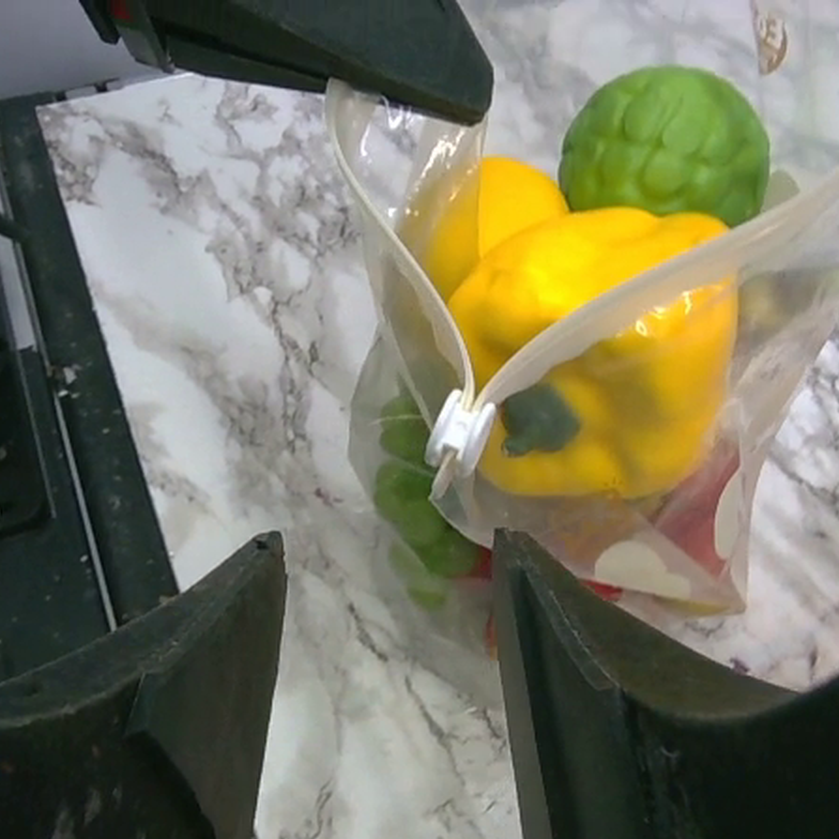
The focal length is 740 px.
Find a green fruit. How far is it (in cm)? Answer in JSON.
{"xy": [667, 139], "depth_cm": 22.9}
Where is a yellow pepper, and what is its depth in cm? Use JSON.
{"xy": [622, 417], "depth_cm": 17.1}
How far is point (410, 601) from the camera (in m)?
0.33
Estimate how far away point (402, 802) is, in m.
0.28
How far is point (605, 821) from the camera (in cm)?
6.5
